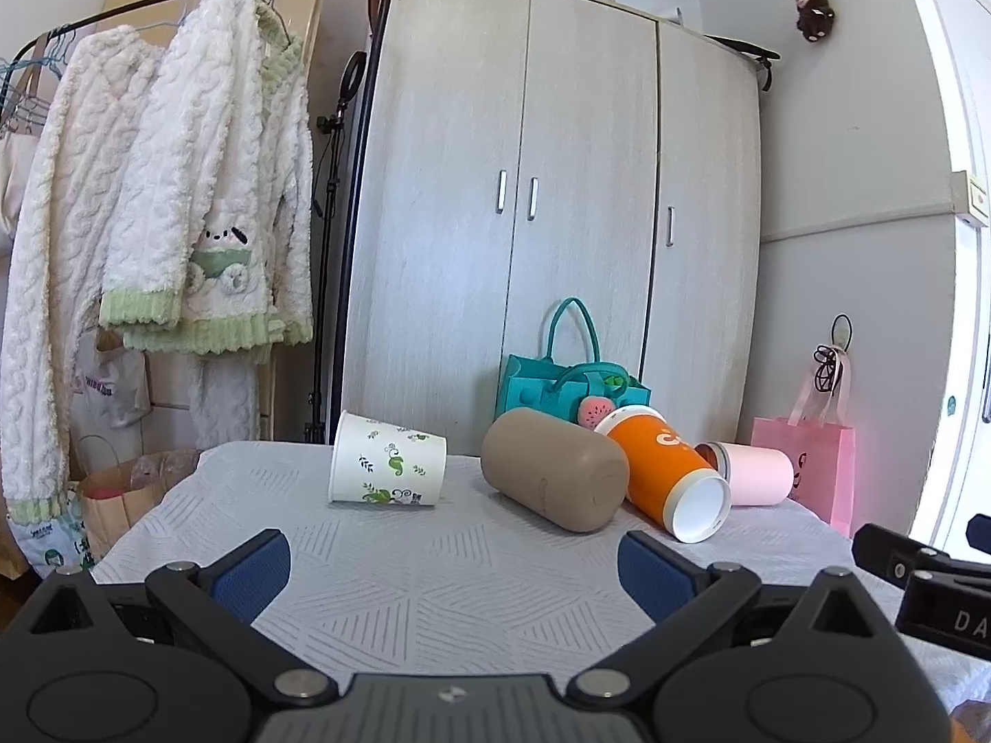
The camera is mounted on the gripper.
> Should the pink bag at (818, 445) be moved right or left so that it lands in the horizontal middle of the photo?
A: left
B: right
A
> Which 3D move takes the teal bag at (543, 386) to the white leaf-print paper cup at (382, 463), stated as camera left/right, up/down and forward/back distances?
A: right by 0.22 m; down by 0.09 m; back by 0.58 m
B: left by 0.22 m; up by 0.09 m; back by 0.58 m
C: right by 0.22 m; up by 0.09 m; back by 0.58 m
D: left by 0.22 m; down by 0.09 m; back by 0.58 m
D
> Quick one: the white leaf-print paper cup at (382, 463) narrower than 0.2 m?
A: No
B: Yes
B
